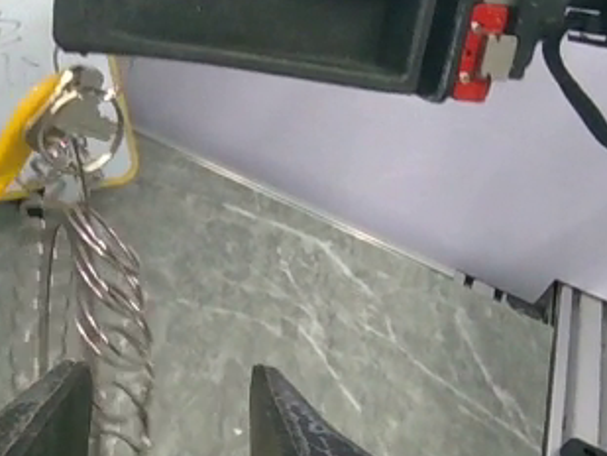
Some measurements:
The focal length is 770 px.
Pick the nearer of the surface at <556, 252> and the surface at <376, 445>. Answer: I'd say the surface at <376, 445>.
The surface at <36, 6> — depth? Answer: I'd estimate 24.4 inches.
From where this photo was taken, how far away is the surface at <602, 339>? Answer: About 28.3 inches from the camera.
